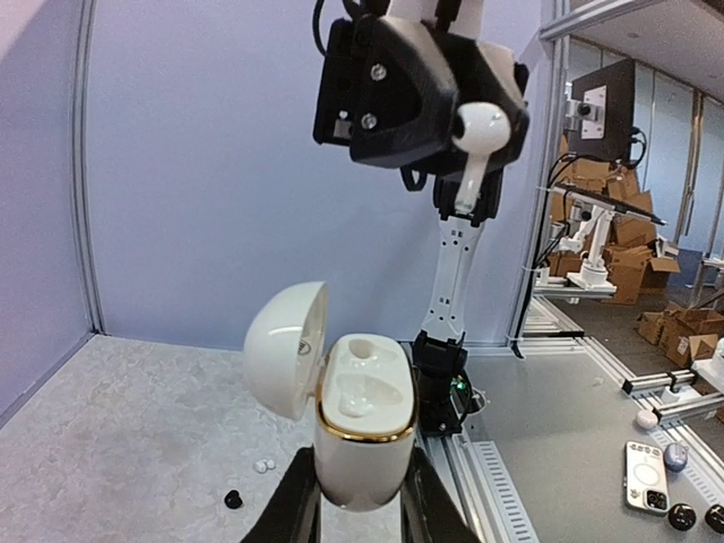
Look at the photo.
closest to lens, the surface at (648,53) or the surface at (351,298): The surface at (351,298).
extra depth of the surface at (52,284) over the surface at (664,455): 173 mm.
depth reading for the surface at (643,125): 3491 mm.
